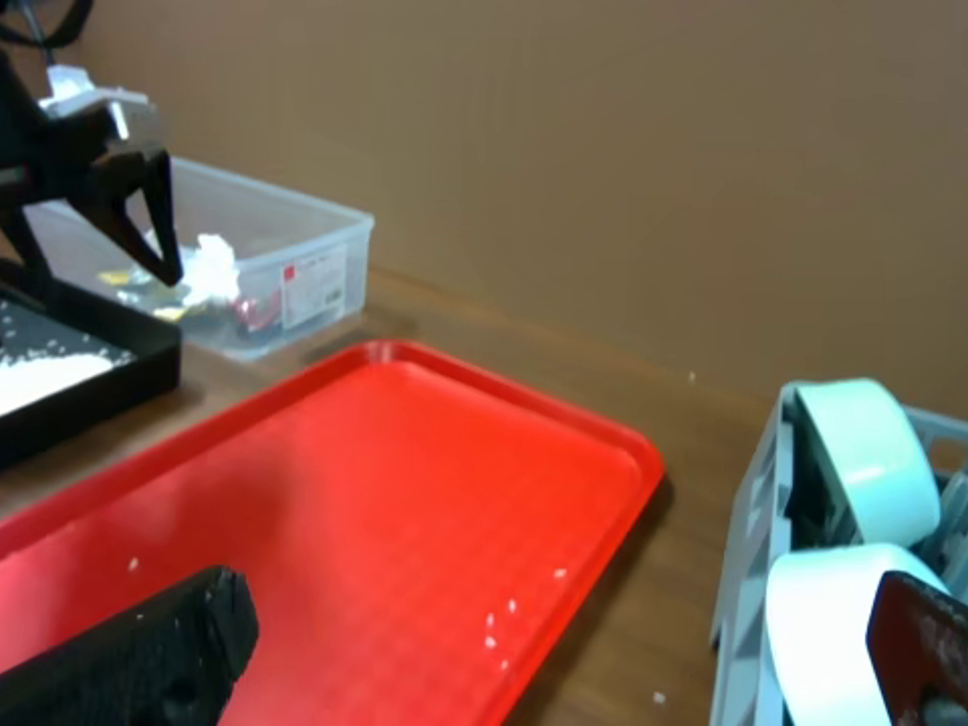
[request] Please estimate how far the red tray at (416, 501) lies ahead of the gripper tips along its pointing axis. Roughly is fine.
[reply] 12 in
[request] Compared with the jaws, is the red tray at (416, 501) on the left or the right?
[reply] left
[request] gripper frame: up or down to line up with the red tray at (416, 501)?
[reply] down
